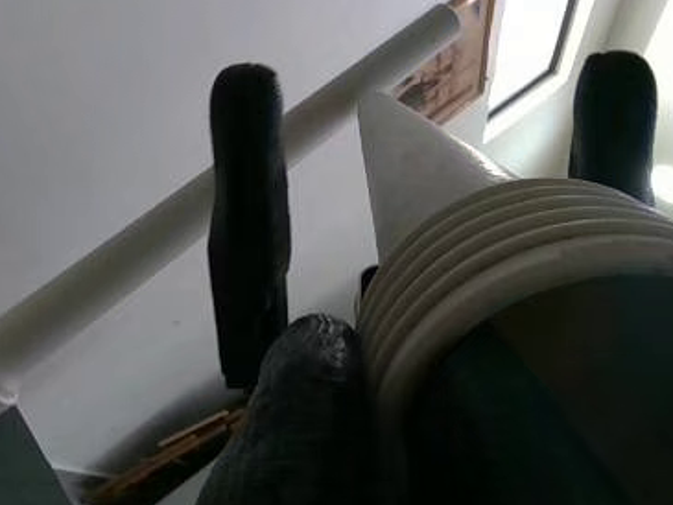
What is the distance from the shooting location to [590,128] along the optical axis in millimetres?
168

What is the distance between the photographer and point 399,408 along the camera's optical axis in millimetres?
74

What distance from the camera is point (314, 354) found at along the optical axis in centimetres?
7.5

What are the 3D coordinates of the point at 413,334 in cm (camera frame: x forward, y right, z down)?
(7.5, 0.8, 0.8)

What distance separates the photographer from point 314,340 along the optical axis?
3.08 inches

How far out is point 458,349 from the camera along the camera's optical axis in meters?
0.07

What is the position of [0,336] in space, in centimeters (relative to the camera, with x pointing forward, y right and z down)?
(41.0, -18.5, 4.6)

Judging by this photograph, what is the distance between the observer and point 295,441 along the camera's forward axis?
2.54 inches

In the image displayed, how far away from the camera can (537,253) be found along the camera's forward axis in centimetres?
7.3

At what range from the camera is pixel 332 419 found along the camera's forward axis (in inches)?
2.62

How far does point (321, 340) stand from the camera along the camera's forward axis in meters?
0.08

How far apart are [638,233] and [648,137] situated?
0.10m

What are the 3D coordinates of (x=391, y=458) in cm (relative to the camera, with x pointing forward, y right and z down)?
(7.4, 0.5, 2.0)
